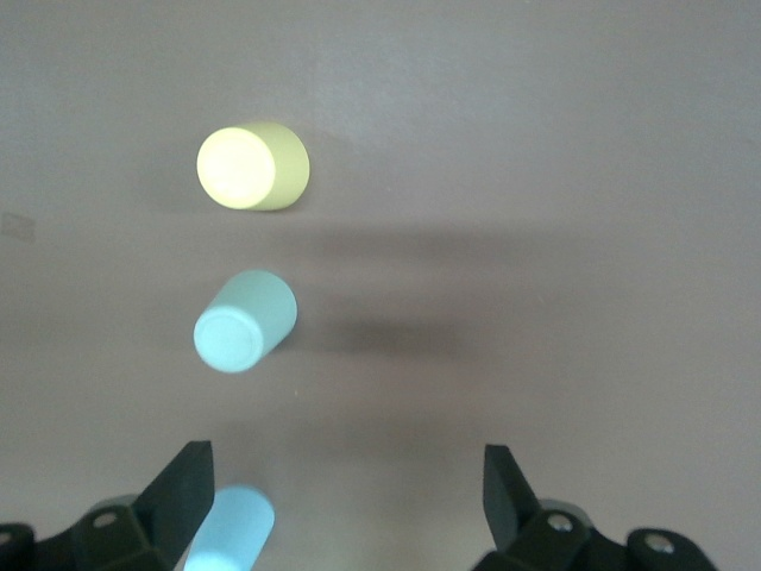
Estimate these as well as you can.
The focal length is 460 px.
left/right + up/down from the tool axis to the yellow cup at (252, 163)
Use cm. No need to be exact. Just 8 cm left and 13 cm up.
Measured only along the gripper's pointing direction, how far away from the fingertips is the yellow cup at (252, 163) (cm)? No need to be exact. It's 17 cm.
